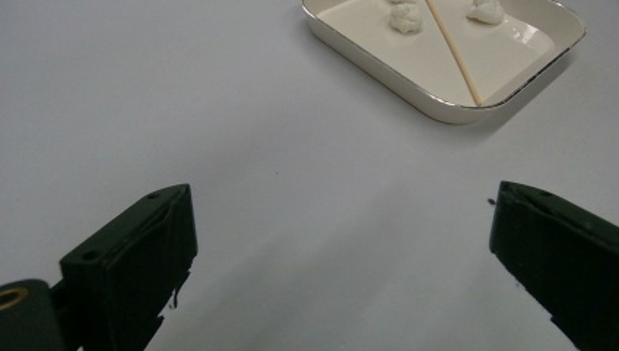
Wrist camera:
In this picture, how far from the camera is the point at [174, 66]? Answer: 0.198m
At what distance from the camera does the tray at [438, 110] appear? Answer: 0.167m
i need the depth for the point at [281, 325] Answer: 0.118m
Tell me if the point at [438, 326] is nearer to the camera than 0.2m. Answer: Yes
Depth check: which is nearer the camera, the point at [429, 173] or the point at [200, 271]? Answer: The point at [200, 271]
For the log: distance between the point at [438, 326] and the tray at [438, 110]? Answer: 0.105m
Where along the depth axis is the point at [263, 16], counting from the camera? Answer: 0.233m
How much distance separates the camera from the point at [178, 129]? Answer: 0.169m
